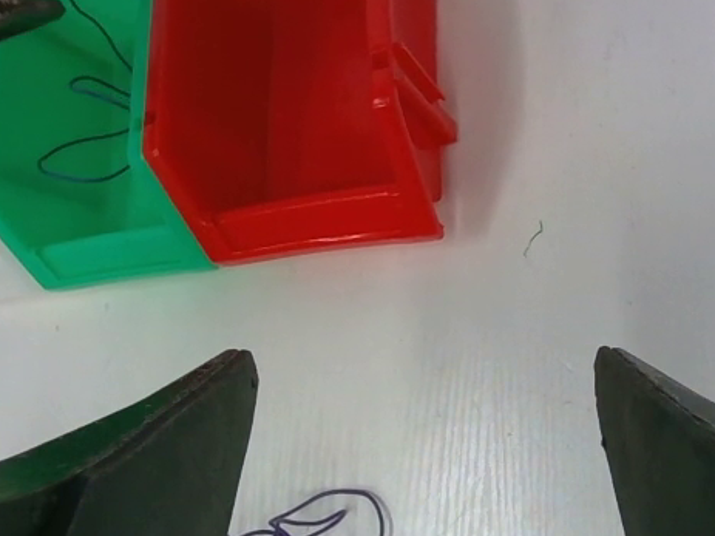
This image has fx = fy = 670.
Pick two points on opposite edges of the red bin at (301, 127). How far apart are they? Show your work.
True size ≈ 12.9 cm
Edge pixels: (147, 88), (439, 88)
Apparent size = 439 − 147 = 292 px
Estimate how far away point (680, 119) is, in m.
0.278
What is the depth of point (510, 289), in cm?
29.5
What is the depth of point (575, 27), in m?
0.304
